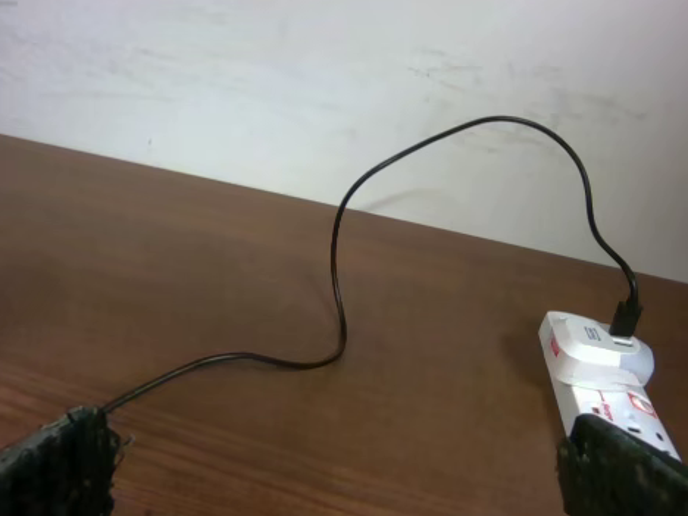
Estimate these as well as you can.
What is the true 3D distance from point (472, 166) to the charger at (591, 343)?
Answer:
303mm
At what distance from the camera does point (128, 178) appear?
Answer:
612mm
What is the depth value of the charger at (591, 343)?
Answer:
347mm
I'm wondering how far point (443, 316) is from point (128, 178).
Answer:
434mm
Which lies at a shorter distance from the camera: point (324, 474) or point (277, 61)?
Answer:
Point (324, 474)
Is point (443, 316) located more distant from the camera compared to point (651, 410)?
Answer:
Yes
Compute the norm of the vector from point (449, 206) to point (324, 474).
Answer:
419mm
Estimate depth: point (449, 206).
Answer:
621mm
